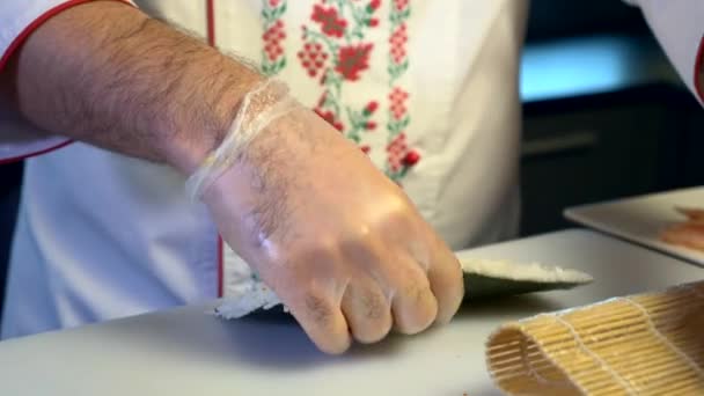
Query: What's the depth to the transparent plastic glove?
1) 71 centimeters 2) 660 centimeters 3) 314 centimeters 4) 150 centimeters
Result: 1
